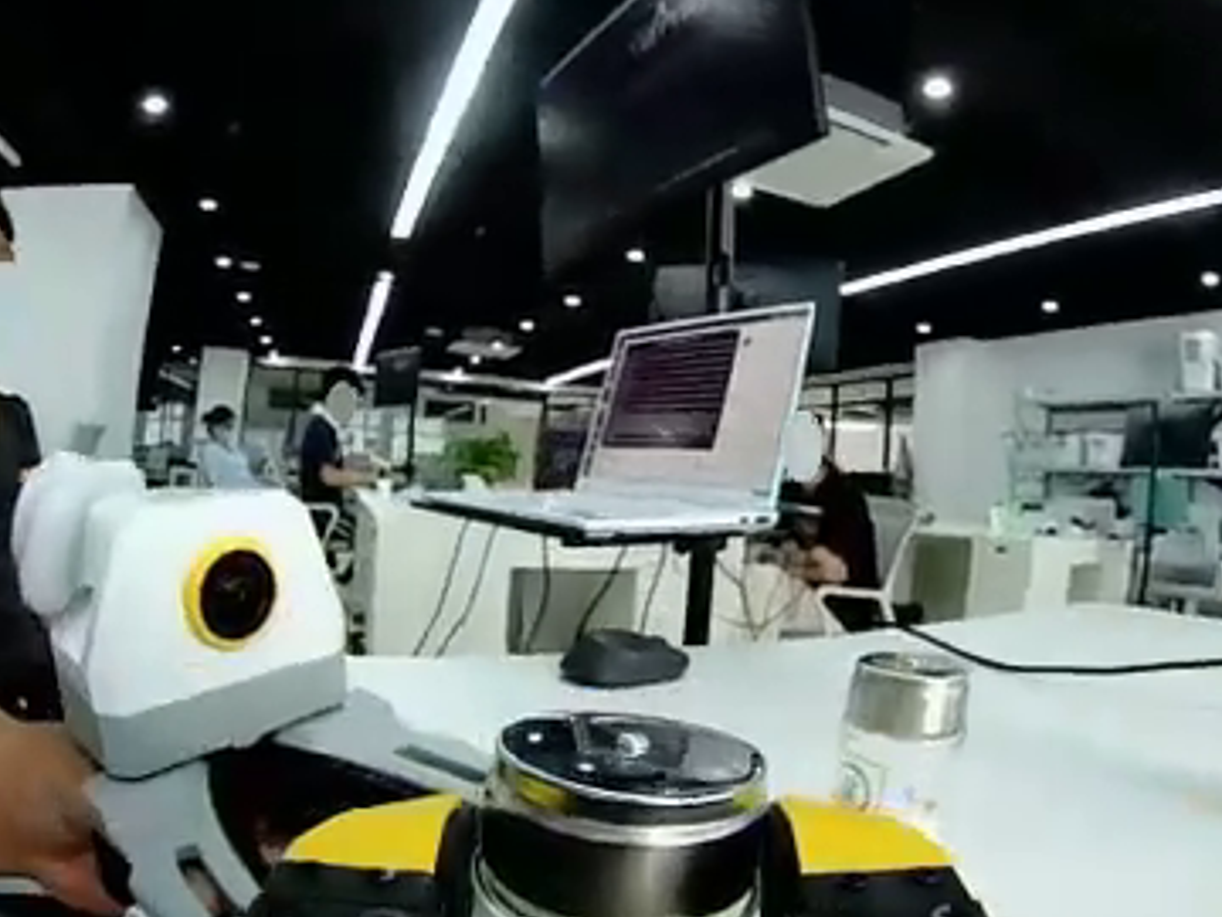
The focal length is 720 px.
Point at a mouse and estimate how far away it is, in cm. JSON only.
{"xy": [612, 660], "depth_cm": 49.7}
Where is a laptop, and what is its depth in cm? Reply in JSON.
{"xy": [697, 405], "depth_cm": 85.8}
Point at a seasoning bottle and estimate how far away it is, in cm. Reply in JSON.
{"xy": [619, 820], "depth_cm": 8.7}
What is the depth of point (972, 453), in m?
5.297
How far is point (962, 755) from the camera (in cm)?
36.3
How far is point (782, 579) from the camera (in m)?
2.395
